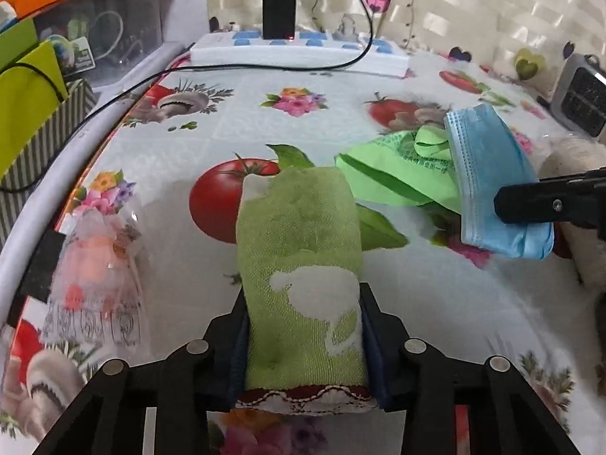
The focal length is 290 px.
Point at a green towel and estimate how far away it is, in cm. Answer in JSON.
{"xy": [297, 229], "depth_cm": 11.8}
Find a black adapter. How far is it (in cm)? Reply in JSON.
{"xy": [278, 0], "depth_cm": 25.3}
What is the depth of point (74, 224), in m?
0.148
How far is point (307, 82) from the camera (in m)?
0.272
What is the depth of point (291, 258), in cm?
10.8
